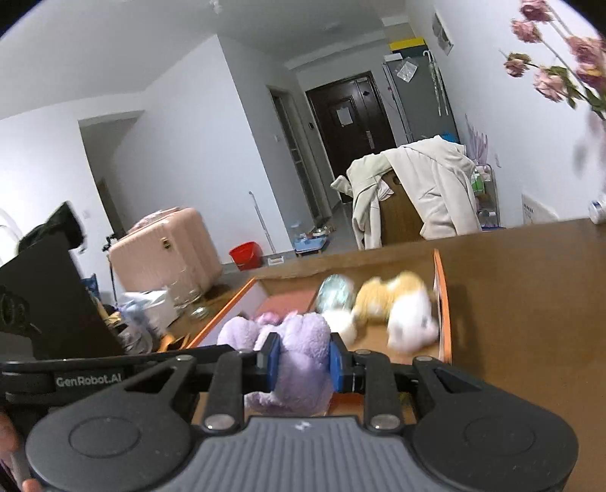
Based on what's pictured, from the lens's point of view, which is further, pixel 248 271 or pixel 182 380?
pixel 248 271

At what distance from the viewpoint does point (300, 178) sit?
11.639 feet

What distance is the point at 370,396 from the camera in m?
0.069

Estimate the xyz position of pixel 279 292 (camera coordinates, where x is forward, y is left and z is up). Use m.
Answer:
(0.513, 0.045, -0.034)

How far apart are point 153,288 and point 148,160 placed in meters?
3.237

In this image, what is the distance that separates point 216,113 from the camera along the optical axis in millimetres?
2520

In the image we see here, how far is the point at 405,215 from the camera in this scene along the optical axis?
1.057 meters

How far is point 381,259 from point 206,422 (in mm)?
565

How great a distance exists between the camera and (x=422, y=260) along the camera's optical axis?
15.49 inches

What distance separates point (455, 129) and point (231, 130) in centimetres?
230.7

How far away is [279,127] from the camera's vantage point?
3.152m

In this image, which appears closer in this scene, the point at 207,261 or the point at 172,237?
the point at 172,237

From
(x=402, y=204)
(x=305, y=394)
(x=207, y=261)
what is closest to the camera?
(x=305, y=394)

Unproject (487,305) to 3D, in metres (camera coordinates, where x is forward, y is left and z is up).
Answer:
(0.332, -0.256, -0.045)

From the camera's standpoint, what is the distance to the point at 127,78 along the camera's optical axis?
2.112m

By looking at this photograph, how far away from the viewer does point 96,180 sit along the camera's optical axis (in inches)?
138.10

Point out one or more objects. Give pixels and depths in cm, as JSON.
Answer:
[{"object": "yellow plush toy", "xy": [386, 293], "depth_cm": 36.5}]

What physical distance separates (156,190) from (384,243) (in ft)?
10.628
